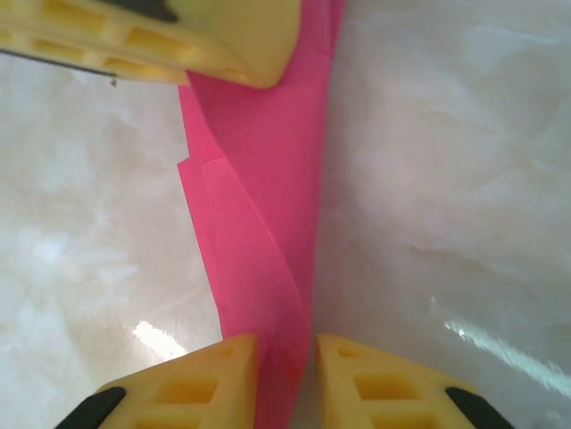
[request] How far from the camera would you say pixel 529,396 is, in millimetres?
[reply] 86
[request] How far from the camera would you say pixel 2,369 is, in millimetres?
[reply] 124
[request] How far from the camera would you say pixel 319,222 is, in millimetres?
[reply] 103
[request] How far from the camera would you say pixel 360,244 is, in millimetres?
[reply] 99
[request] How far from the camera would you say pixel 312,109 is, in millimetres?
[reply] 86
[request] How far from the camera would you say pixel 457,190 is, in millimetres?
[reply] 95
